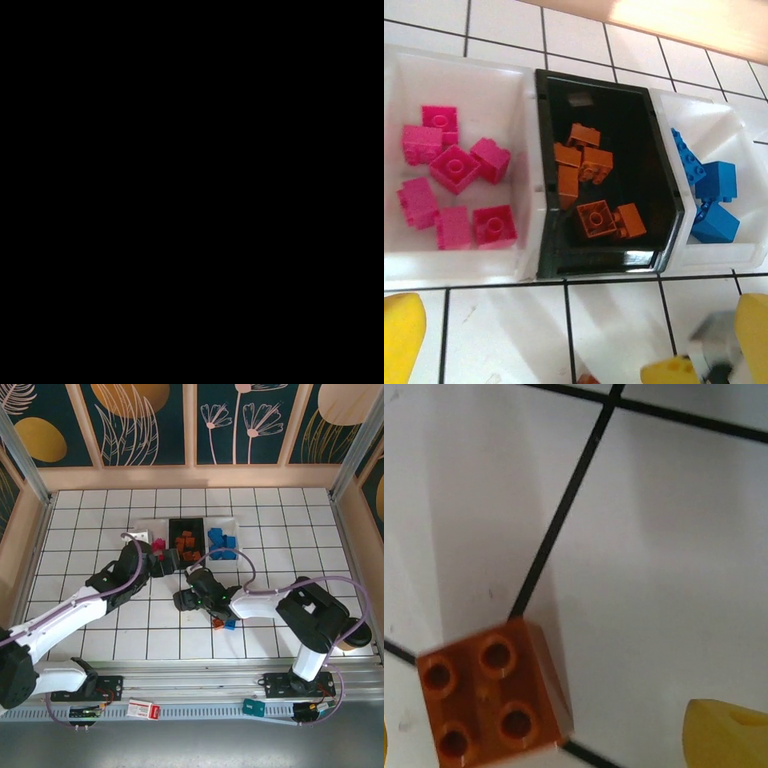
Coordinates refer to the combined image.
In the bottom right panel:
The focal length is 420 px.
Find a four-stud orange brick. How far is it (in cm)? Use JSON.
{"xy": [493, 708], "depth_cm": 10.0}
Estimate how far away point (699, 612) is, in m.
0.111
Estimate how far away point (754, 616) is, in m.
0.108
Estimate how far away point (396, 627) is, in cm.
13.6
